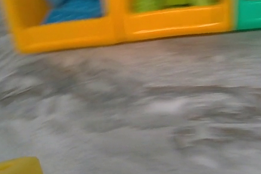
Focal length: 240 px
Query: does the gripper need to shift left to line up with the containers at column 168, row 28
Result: No
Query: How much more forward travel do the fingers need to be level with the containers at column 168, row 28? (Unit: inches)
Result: 7.2 inches along the approach axis.
